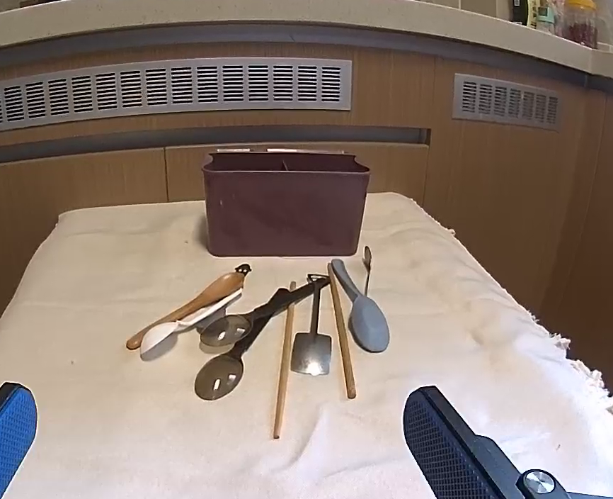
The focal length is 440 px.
- which of the spot at (548, 321) and the spot at (473, 213) does the camera see from farther away
= spot at (548, 321)
- Give the depth of the spot at (149, 241) relative to the camera. (in centimetres)
= 52.1
- Is the spot at (308, 242) more in the foreground than the spot at (513, 355)? Reply YES or NO.
= NO.
- Please tell me whether the spot at (304, 49) or the spot at (302, 312) is farther from the camera.
= spot at (304, 49)
- If you stretched a string from the spot at (302, 312) straight to the spot at (149, 241), how long would it be? (in centimetres)
= 23.3
- Find the real distance, not the image one, between the spot at (473, 213) and the spot at (308, 242). (in centimetres)
= 44.6
- How much distance lies between the spot at (548, 321) and the spot at (513, 355), point to point? (in centimetres)
= 74.1
